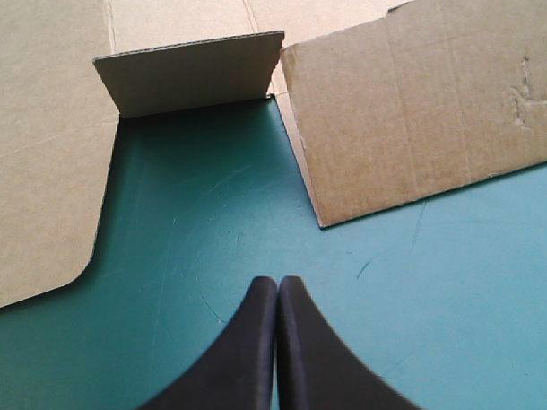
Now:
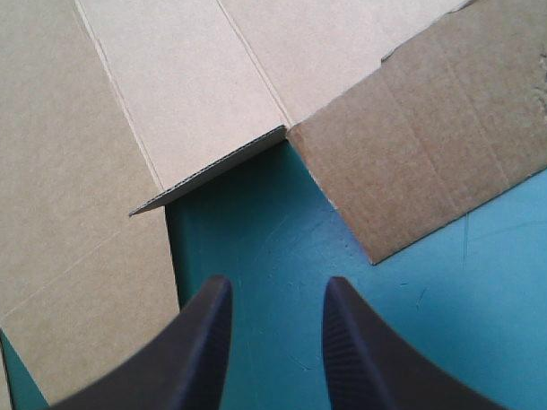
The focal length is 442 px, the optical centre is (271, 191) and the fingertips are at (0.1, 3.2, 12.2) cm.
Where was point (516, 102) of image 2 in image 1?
[494, 95]
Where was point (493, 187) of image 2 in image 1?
[456, 176]
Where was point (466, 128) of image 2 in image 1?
[446, 105]
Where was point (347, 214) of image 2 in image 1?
[313, 159]
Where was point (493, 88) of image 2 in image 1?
[478, 73]
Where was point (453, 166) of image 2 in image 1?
[425, 141]
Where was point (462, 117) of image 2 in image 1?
[445, 92]
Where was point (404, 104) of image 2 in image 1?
[398, 60]
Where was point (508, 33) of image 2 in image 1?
[501, 26]
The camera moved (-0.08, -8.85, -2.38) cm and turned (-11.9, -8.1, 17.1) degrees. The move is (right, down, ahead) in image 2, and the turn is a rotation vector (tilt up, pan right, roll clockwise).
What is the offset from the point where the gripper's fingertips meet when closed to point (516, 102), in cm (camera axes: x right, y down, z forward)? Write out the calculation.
In image 1: (494, 95)
Lens distortion: small
Corrected for the turn = (494, 95) rotated by (11.9, 8.1, -17.1) degrees = (542, -105)
Disparity in y = -105 - 102 = -207 px
Pixels from centre = -105 - 191 = -296 px
Depth = (focal length × move down - pixels from centre × move ahead) / disparity = (442 × (-8.85) - (-296) × (-2.38)) / (-207) = (-3911.7 - 704.48) / (-207) = -4616.18 / (-207) = 22.3 cm
Right of the camera ≈ 12.2 cm
Down from the camera ≈ -4.4 cm
Offset = (right, down, depth) - fingertips = (12.2, -4.4, 22.3) - (0.1, 3.2, 12.2) = (12.1, -7.6, 10.1) cm
Would closing now pinch that exact spot? no
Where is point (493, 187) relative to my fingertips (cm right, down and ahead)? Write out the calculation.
In image 1: (456, 176)
Lens distortion: small
Corrected for the turn = (456, 176) rotated by (11.9, 8.1, -17.1) degrees = (515, 7)
Disparity in y = 7 - 187 = -180 px
Pixels from centre = 7 - 191 = -184 px
Depth = (focal length × move down - pixels from centre × move ahead) / disparity = (442 × (-8.85) - (-184) × (-2.38)) / (-180) = (-3911.7 - 437.92) / (-180) = -4349.62 / (-180) = 24.2 cm
Right of the camera ≈ 12.0 cm
Down from the camera ≈ -0.2 cm
Offset = (right, down, depth) - fingertips = (12.0, -0.2, 24.2) - (0.1, 3.2, 12.2) = (11.9, -3.4, 12.0) cm
Would closing now pinch that exact spot? no
